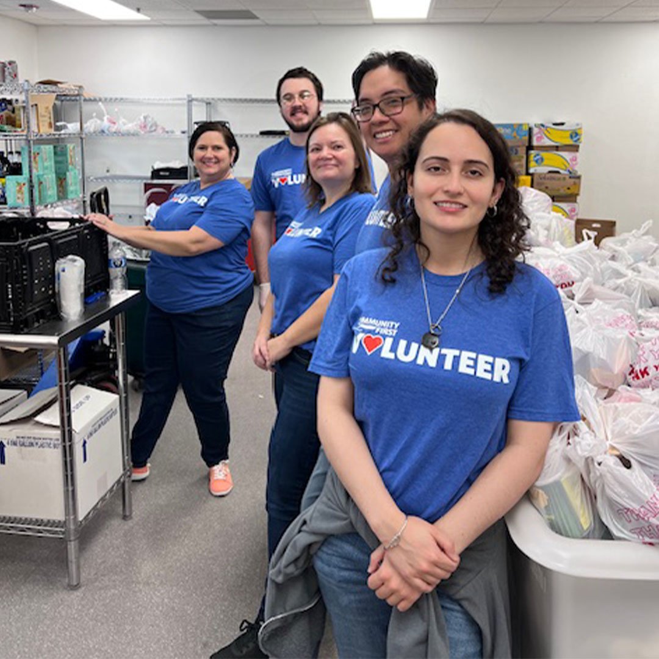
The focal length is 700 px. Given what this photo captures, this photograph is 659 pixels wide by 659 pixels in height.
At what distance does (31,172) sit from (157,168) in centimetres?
198

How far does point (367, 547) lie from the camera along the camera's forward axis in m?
1.19

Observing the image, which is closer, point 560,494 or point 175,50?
point 560,494

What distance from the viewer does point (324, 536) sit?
4.03 feet

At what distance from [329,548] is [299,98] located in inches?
78.8

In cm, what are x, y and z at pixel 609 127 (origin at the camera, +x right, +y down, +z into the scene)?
(285, -206, 709)

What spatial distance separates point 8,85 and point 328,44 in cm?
338

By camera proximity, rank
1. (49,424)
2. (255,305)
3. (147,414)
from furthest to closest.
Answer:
(255,305) → (147,414) → (49,424)

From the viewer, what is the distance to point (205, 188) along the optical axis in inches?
106

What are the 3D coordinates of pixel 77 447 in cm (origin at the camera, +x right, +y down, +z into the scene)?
(-79, 37, 217)

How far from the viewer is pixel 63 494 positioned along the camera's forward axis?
217cm

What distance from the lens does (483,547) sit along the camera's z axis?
1138 mm

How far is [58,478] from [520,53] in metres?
6.41

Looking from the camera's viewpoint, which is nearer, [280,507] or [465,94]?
[280,507]

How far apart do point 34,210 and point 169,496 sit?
3.24 m

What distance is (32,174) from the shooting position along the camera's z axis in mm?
5180

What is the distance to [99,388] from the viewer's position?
2.79 metres

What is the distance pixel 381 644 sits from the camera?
121 cm

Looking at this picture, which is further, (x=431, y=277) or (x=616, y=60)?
(x=616, y=60)

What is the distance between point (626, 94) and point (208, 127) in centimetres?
575

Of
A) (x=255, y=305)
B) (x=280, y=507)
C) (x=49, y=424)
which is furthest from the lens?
(x=255, y=305)

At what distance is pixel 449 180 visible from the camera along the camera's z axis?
1.13 metres

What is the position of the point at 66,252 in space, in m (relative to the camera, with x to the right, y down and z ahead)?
(-0.86, -0.25, 2.29)
